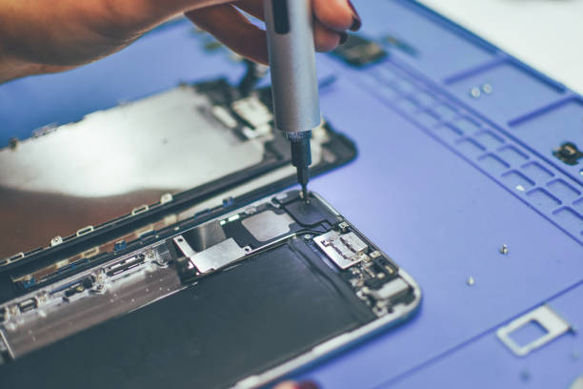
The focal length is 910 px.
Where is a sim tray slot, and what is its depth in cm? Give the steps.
Pixel: (540, 318)
Endpoints: (502, 340), (564, 319)
Size in pixels = √((564 − 502)² + (340 − 319)²) = 65 px
Real size ≈ 1.9 cm
Distance from the camera = focal length × real size / size in pixels = 910 × 1.9 / 65 = 26.6 cm
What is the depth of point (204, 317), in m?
0.27
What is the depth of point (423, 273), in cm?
28.1
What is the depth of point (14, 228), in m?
0.30
